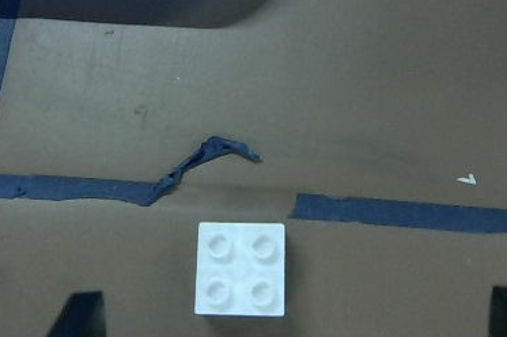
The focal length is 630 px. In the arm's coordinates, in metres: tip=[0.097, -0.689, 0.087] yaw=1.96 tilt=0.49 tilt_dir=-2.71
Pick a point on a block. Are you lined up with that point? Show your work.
Block: at (239, 254)
Where the gripper would land: (286, 312)
Error right in the image ~ -0.017 m
Error up in the image ~ 0.019 m
Image right, in the arm's axes = (cos(yaw), sin(yaw)) = (cos(1.96), sin(1.96)) = (-0.379, 0.925)
Image up, in the arm's axes = (-sin(yaw), cos(yaw)) = (-0.925, -0.379)
Move = error right * image right + error up * image up = -0.017 * (-0.379, 0.925) + 0.019 * (-0.925, -0.379) = (-0.011, -0.023) m
Target = tip + move = (0.097, -0.689) + (-0.011, -0.023) = (0.086, -0.712) m
Length of the move = sqrt((-0.011)**2 + (-0.023)**2) = 0.025 m
Lined up (within 0.02 m)? 0.025 >= 0.02, so no
